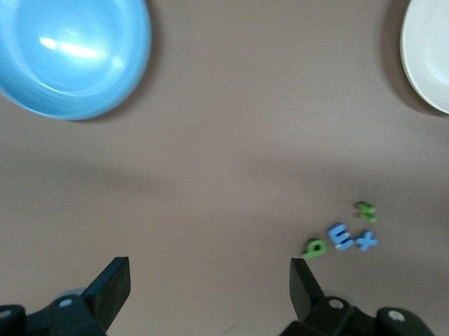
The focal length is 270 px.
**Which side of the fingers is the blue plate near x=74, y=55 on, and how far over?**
Left by 6.8 inches

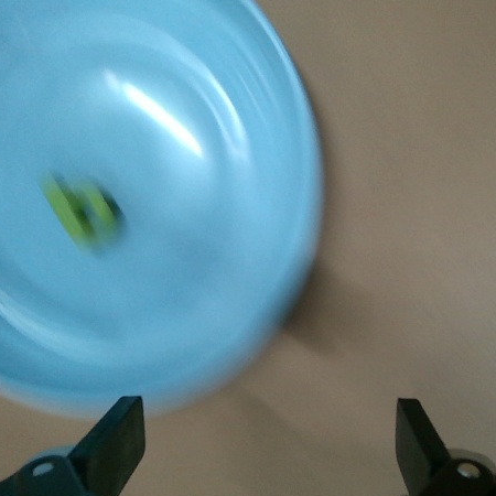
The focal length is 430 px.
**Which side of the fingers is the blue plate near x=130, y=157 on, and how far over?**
Left by 2.5 inches

